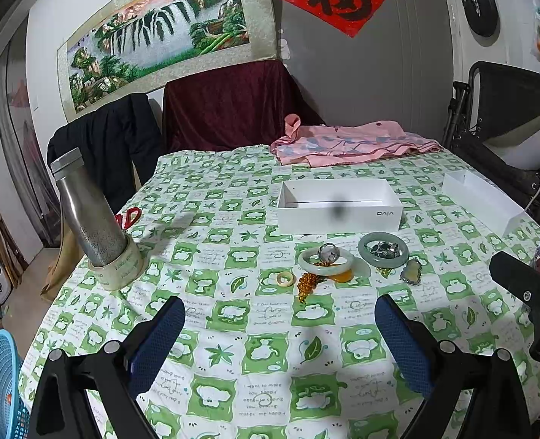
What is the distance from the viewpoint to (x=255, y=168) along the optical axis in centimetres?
59.6

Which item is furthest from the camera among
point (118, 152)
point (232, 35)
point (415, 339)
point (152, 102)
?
point (152, 102)

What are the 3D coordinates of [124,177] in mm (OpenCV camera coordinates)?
(-594, -178, 814)

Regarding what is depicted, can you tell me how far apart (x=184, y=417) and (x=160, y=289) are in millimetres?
178

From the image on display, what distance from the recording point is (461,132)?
0.631 metres

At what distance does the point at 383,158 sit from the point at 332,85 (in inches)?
17.50

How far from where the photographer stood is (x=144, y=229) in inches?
16.20

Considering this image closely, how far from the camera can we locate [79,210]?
9.48 inches

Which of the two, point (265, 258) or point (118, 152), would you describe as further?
point (118, 152)

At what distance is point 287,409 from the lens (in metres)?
0.149

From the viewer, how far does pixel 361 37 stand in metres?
0.668

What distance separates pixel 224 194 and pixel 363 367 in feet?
1.354

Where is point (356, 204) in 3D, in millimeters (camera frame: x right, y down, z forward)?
(152, -27, 393)

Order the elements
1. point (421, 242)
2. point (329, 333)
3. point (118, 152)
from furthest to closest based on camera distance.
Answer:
1. point (118, 152)
2. point (421, 242)
3. point (329, 333)

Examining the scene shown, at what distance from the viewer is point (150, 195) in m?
0.553

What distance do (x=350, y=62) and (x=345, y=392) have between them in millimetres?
1001

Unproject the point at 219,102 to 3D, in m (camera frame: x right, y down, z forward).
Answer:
(-0.168, -0.383, 0.687)

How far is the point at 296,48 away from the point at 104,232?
0.891m

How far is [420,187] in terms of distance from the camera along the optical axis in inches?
16.61

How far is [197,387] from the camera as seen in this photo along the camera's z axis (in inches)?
6.78

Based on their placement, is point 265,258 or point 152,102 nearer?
point 265,258

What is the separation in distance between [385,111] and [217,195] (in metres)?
0.793
